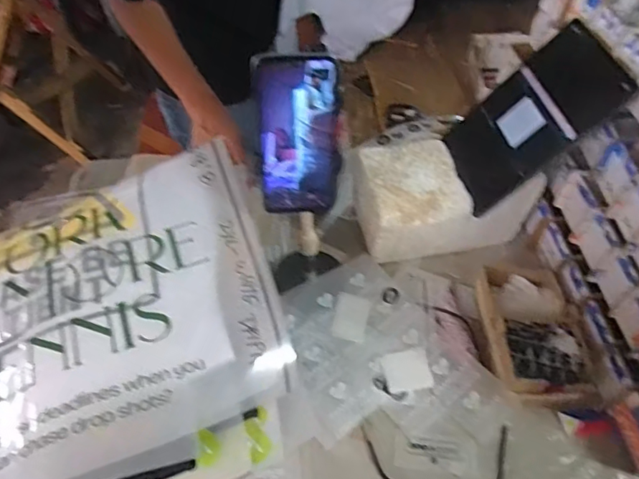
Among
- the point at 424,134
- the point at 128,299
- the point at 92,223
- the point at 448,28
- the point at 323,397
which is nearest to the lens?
the point at 128,299

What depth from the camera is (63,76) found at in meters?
2.128

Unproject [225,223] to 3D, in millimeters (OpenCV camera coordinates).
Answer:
(-102, -18, 593)

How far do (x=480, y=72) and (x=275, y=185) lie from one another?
2.390 feet

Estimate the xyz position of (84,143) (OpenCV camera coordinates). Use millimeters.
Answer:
(-1001, -408, 2334)

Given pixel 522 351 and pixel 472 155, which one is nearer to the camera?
pixel 522 351

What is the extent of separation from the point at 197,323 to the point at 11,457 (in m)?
0.190

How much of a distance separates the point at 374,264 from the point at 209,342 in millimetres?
345

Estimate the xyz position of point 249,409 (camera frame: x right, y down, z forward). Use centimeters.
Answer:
(-6.6, 16.3, 51.9)

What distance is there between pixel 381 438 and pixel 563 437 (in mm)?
225

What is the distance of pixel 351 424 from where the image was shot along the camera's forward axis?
666 millimetres

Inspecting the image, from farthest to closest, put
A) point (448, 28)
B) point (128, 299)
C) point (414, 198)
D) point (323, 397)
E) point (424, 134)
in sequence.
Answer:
1. point (448, 28)
2. point (424, 134)
3. point (414, 198)
4. point (323, 397)
5. point (128, 299)

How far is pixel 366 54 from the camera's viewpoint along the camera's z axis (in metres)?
1.213

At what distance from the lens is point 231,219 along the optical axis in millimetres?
596

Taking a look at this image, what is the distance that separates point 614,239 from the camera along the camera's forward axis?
666mm

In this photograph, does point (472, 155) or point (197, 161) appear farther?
point (472, 155)

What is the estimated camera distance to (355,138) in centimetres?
104.3

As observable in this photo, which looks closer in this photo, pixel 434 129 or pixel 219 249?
pixel 219 249

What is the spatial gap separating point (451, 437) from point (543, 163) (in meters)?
0.370

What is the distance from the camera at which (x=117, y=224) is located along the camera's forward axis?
0.595m

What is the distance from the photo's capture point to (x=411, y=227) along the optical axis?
2.507 ft

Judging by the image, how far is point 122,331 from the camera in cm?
52.3

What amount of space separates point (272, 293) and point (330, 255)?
25.6 cm
